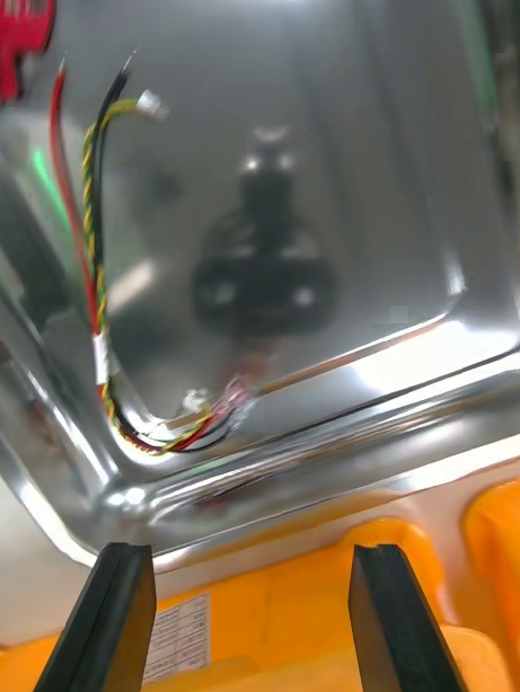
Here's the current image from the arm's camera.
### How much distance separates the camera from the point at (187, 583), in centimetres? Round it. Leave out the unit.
25

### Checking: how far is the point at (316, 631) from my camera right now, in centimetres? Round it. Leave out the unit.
18

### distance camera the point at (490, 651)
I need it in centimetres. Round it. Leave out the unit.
17

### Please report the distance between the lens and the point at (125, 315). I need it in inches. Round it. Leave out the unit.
8

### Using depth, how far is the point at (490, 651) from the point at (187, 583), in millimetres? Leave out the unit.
149

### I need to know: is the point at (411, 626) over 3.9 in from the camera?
no

